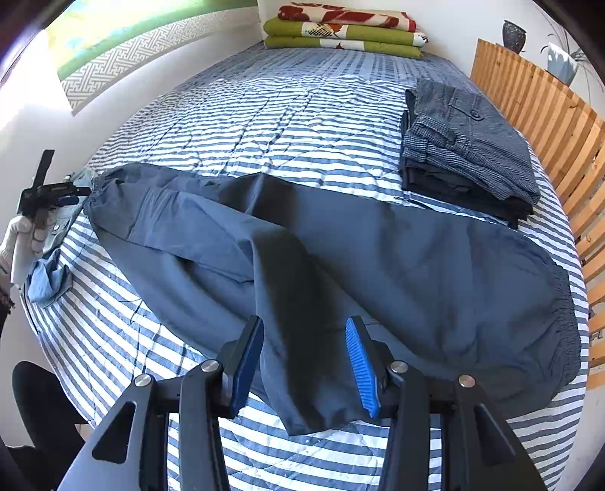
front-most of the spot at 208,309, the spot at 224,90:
The spot at 208,309
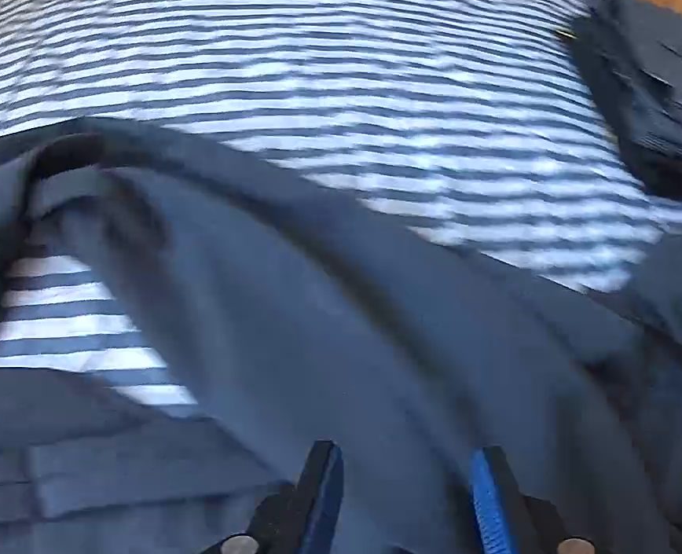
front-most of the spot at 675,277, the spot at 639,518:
The spot at 639,518
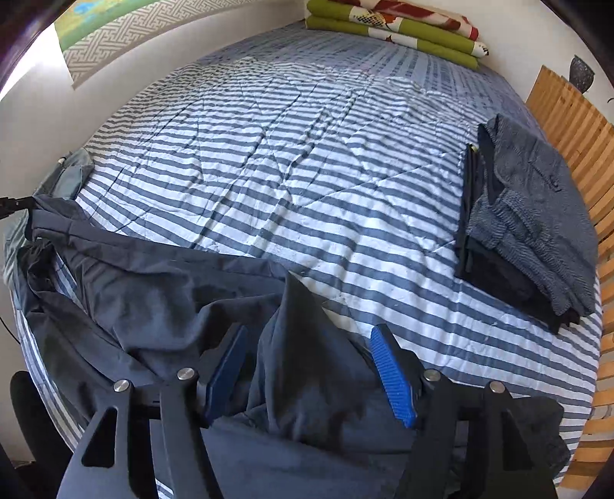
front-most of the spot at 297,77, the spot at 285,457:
The spot at 285,457
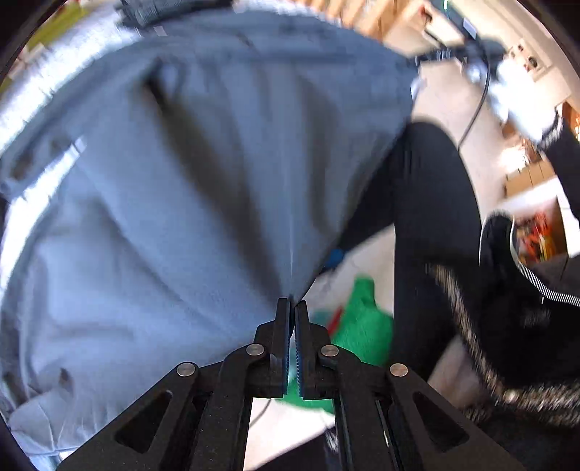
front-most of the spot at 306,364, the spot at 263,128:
The spot at 306,364
